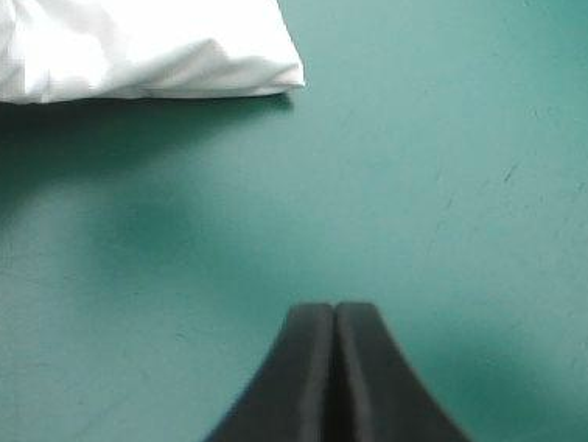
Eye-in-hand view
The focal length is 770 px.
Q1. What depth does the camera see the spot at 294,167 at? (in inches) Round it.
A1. 17 in

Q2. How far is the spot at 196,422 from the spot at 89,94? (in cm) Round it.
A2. 17 cm

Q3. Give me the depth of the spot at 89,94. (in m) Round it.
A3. 0.38 m

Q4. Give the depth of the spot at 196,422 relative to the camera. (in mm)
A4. 359 mm

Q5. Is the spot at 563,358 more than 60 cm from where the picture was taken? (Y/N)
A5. N

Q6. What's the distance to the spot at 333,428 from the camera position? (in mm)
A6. 102 mm

